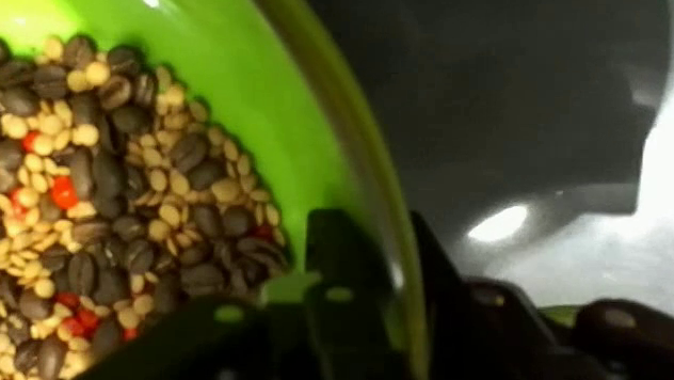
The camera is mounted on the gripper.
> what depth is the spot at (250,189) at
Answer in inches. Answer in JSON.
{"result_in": 7.3}
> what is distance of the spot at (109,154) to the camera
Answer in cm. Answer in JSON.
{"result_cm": 18.5}
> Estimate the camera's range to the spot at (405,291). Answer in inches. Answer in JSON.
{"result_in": 5.5}
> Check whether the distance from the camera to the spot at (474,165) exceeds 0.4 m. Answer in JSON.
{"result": false}
